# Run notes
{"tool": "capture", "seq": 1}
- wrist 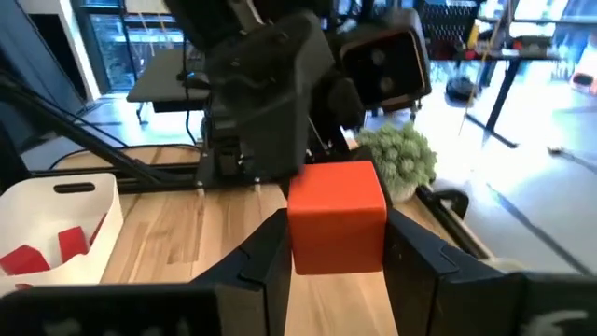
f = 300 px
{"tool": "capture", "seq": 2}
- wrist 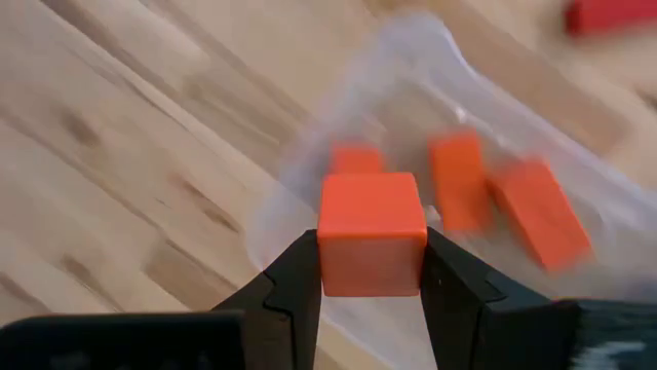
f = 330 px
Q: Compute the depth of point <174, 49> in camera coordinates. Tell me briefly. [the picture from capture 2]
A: Measured from the camera, point <174, 49> is 23.8 centimetres away.
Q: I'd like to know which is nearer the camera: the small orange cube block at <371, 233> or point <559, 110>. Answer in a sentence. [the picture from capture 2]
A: When the small orange cube block at <371, 233> and point <559, 110> are compared by distance to the camera, the closer is the small orange cube block at <371, 233>.
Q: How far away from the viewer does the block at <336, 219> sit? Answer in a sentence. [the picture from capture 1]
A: Seen from the camera, the block at <336, 219> lies at a depth of 9.4 centimetres.
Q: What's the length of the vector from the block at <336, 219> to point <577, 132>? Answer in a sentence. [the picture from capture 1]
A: Going straight from the block at <336, 219> to point <577, 132> covers 408.9 centimetres.
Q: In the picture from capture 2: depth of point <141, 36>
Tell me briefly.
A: Along the camera's viewing axis, point <141, 36> is 24.0 centimetres out.
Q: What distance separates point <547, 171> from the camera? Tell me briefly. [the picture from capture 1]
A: Point <547, 171> has a depth from the camera of 238.9 centimetres.
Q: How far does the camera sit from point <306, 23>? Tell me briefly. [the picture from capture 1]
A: The range from the camera to point <306, 23> is 13.5 centimetres.
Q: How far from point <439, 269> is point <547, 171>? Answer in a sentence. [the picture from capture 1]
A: The actual distance between point <547, 171> and point <439, 269> is close to 300.2 centimetres.
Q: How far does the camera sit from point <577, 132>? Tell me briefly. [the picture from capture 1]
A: The distance from the camera to point <577, 132> is 306.8 centimetres.
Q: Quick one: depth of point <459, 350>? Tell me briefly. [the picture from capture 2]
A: Along the camera's viewing axis, point <459, 350> is 7.0 centimetres out.
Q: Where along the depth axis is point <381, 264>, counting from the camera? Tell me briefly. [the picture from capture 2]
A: The camera sees point <381, 264> at a depth of 9.6 centimetres.
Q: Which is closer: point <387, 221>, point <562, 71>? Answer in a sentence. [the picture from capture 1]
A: Out of point <387, 221> and point <562, 71>, closest to the camera is point <387, 221>.
